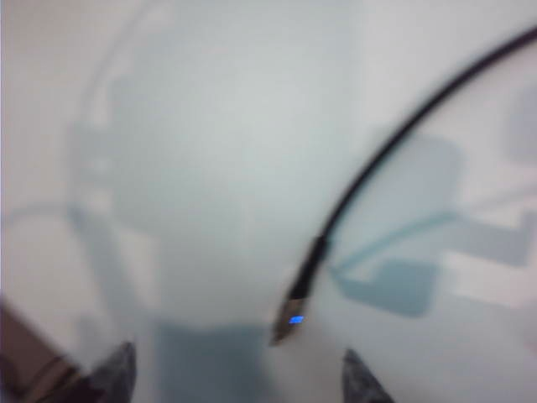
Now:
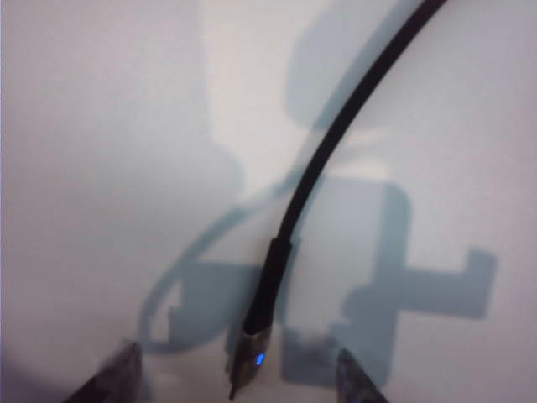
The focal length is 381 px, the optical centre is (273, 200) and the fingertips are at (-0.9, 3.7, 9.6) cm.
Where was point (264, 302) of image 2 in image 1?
[303, 281]
